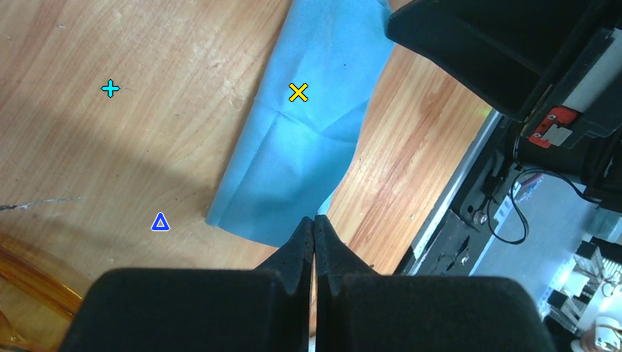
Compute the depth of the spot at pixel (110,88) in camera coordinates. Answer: 113 mm
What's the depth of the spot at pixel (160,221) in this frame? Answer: 140 mm
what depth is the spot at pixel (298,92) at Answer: 153 mm
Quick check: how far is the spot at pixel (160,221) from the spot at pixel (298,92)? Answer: 87 mm
